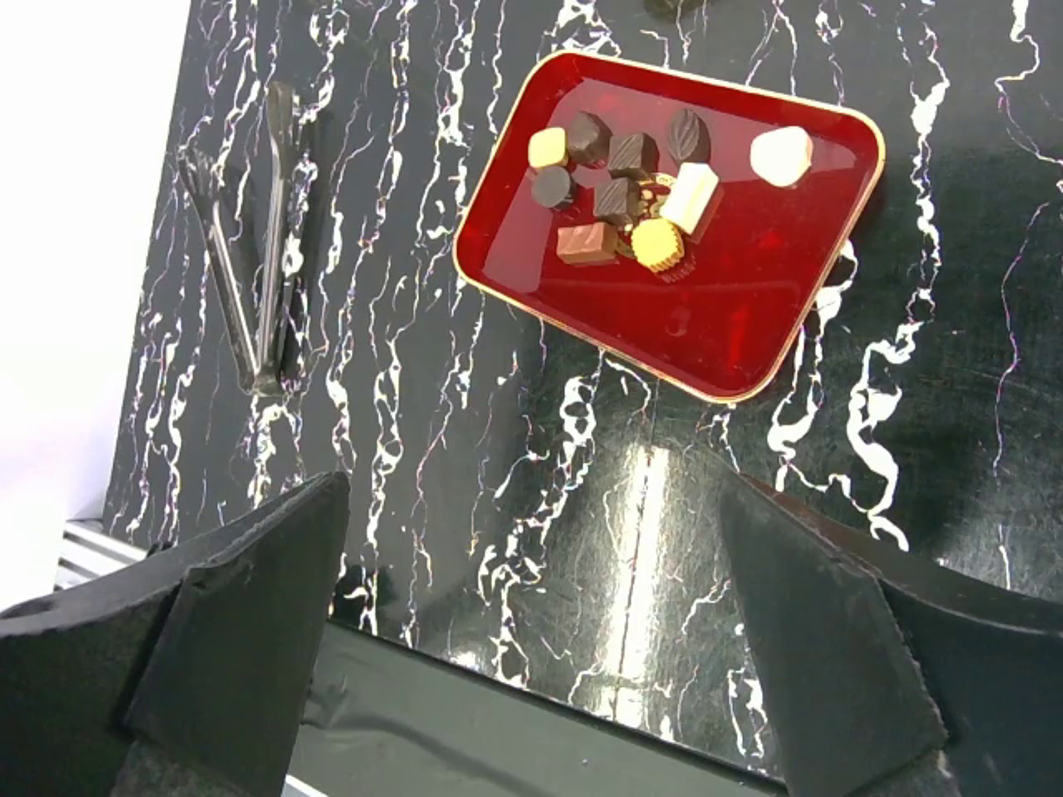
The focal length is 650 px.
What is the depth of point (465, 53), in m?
0.498
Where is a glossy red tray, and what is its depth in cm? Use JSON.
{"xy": [715, 331], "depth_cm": 37.6}
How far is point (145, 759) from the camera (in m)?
0.074
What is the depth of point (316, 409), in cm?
53.7
